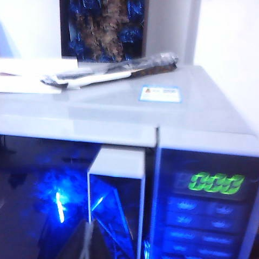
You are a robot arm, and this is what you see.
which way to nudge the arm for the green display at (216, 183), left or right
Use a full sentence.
For alignment with the green display at (216, 183), the direction of travel is right.

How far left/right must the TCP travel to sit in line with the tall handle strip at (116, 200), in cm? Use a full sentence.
I need to move sideways to line up with the tall handle strip at (116, 200), and the move is 1.1 cm to the right.

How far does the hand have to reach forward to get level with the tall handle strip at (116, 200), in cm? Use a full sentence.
Along where the gripper points, the separation between its tips and the tall handle strip at (116, 200) is 5.0 cm.

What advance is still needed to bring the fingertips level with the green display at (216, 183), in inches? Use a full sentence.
The remaining forward travel before the fingers are even with the green display at (216, 183) is 2.8 in.

